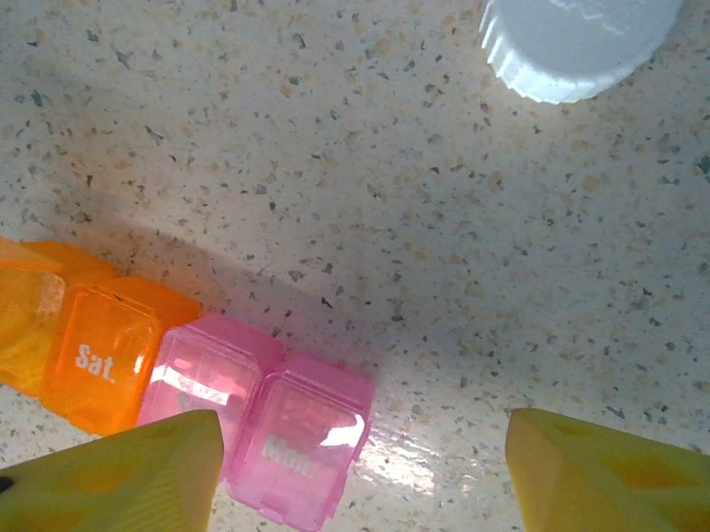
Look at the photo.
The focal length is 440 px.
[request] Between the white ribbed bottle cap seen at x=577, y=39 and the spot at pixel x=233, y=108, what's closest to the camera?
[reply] white ribbed bottle cap seen at x=577, y=39
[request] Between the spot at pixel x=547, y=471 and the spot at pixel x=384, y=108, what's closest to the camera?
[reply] spot at pixel x=547, y=471
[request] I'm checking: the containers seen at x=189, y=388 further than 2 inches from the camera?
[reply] yes
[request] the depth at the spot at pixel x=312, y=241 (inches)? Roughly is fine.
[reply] 5
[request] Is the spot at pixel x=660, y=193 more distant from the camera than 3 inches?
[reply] yes
